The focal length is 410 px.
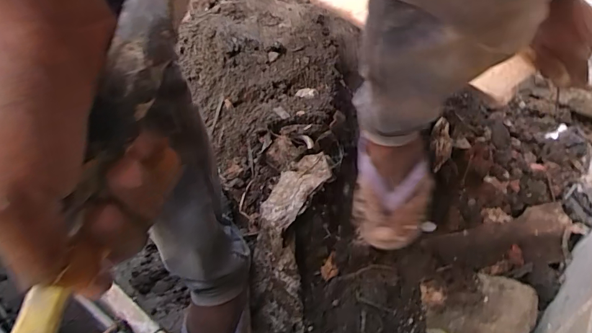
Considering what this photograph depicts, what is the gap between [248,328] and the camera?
1.886 ft

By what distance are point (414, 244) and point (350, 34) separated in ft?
1.351

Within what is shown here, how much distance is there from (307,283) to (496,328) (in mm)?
247

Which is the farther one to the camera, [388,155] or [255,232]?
[255,232]

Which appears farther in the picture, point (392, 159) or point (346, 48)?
point (346, 48)

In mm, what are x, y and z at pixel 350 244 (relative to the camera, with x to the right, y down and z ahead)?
(80, 113, 598)

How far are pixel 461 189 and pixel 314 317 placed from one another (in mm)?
321

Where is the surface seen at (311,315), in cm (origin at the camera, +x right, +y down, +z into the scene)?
(2.3, 20.6, 57.2)

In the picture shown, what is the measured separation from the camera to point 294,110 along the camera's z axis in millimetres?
653

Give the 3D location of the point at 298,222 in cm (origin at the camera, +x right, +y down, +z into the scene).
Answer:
(0.4, 8.1, 58.8)

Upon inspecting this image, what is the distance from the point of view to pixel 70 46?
16.5 cm

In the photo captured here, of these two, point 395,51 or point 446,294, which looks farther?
point 446,294

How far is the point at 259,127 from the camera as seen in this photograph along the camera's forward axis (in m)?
0.664

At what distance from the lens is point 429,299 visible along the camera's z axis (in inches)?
22.62

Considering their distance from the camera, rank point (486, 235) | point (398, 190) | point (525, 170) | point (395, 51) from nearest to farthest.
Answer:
point (395, 51), point (398, 190), point (486, 235), point (525, 170)

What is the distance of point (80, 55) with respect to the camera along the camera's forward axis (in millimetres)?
169

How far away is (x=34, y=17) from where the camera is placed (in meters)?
0.157

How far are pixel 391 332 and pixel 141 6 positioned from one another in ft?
1.685

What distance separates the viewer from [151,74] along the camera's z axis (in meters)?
0.183

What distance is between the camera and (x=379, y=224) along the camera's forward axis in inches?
21.05

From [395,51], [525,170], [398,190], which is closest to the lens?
[395,51]

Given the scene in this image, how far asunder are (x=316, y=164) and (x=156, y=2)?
465 mm

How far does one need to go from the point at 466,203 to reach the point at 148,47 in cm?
60.5
